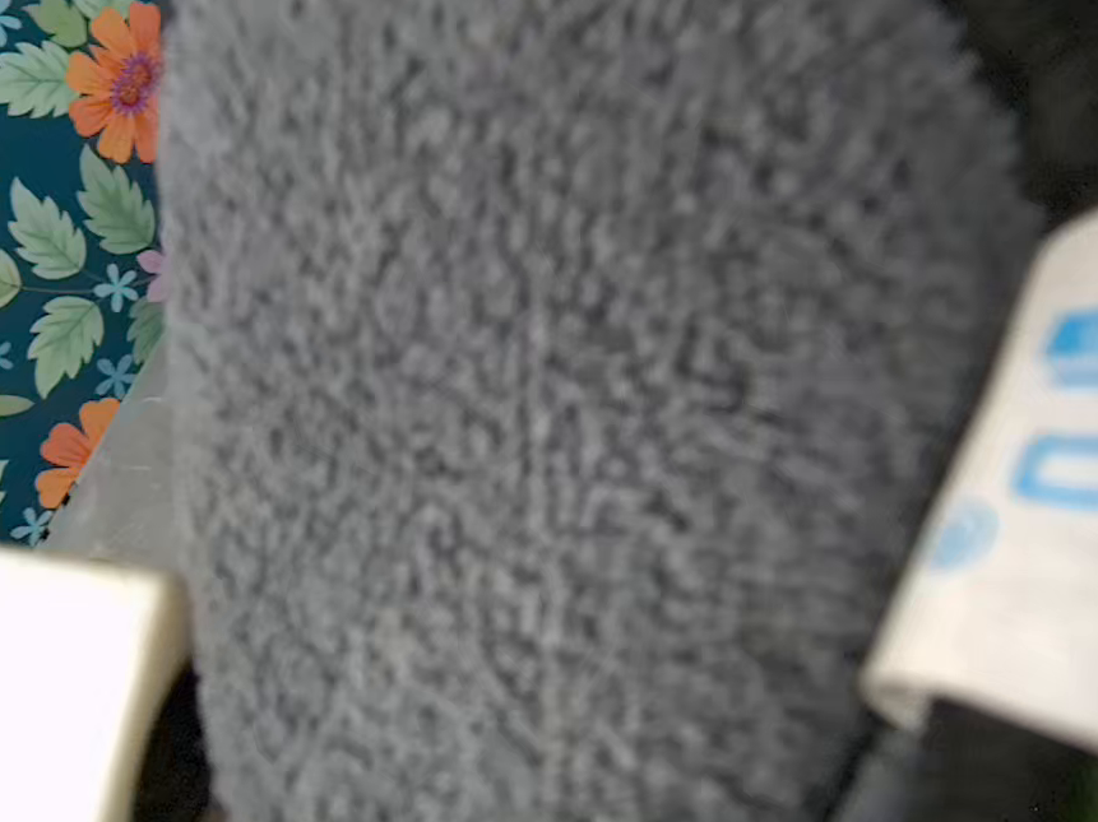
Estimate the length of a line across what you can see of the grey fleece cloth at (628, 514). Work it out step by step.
Real size ~ 4.9 cm
Opposite edges: (183, 514), (920, 514)
Size in pixels = 920 - 183 = 737 px
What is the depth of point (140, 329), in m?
0.685
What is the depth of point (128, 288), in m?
0.665
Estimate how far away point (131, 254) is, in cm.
65.6
